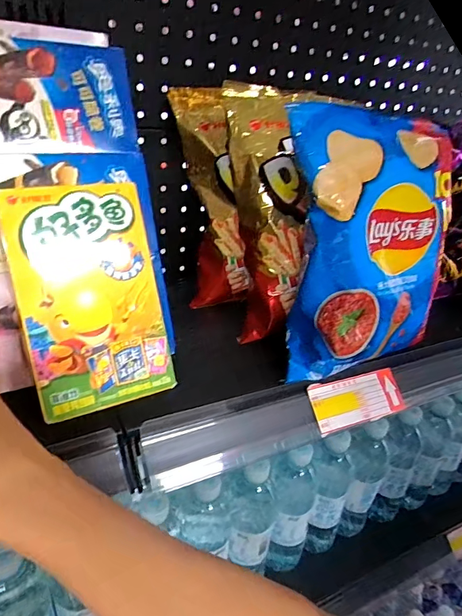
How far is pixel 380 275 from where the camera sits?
32.9 centimetres

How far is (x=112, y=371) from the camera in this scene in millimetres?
296

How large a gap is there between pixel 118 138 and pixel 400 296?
0.261 m

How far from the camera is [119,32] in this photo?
39.4 centimetres

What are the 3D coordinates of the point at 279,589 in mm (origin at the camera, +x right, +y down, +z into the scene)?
(33, 194, 295)

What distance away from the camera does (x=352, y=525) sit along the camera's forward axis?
64.9 cm

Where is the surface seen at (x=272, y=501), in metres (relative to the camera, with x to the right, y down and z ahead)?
(0.053, 0.246, 0.541)

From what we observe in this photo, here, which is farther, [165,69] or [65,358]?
[165,69]

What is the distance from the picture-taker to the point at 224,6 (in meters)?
0.412

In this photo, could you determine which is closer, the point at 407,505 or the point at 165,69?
the point at 165,69

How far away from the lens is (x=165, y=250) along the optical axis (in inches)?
20.21

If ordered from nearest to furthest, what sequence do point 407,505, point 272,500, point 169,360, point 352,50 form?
point 169,360, point 352,50, point 272,500, point 407,505

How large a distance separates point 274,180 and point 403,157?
0.111 metres

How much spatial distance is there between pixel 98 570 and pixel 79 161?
27.5 centimetres

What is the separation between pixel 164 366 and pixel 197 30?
1.073 feet

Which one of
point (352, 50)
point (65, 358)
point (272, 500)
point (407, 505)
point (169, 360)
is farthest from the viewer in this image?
point (407, 505)

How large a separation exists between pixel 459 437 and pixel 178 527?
1.539 feet

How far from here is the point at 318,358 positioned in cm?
34.6

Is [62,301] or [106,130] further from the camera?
[106,130]

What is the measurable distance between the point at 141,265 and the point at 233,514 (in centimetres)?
35.9

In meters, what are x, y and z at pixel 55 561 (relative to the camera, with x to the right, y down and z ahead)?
(-0.083, 0.120, 0.203)

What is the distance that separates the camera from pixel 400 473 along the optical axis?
637 millimetres

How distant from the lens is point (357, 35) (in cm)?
48.2
